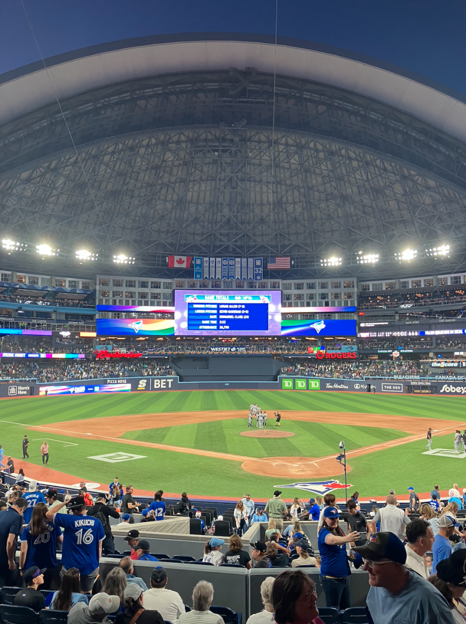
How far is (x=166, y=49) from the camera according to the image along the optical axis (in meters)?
44.4

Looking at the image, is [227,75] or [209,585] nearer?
[209,585]

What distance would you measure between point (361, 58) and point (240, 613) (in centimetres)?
4974

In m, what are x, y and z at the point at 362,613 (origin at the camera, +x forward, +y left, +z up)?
(6.19, -1.82, -4.24)

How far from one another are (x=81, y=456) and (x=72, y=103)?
35901mm

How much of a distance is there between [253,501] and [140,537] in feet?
29.5

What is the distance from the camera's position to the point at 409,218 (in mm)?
78688

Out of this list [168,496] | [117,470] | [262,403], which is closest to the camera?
[168,496]

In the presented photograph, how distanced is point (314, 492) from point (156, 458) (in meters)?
11.0

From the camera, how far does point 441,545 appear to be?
6602 millimetres

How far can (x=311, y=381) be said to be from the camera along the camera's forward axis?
2911 inches

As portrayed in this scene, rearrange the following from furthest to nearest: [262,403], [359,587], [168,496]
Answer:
[262,403], [168,496], [359,587]

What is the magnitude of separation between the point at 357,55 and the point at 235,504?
44370 millimetres

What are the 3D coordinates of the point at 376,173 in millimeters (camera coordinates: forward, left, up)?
(69312, -22606, 21868)

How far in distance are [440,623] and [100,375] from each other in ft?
254

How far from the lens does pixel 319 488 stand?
73.1 feet

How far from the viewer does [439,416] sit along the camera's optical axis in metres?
43.7

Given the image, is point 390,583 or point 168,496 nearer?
point 390,583

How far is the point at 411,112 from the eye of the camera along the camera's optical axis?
46.2 m

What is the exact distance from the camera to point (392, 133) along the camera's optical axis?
163ft

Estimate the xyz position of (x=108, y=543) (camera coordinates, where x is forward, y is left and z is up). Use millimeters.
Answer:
(9438, 2665, -4977)

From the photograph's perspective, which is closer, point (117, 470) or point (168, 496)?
point (168, 496)

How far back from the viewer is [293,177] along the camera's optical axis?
260 feet
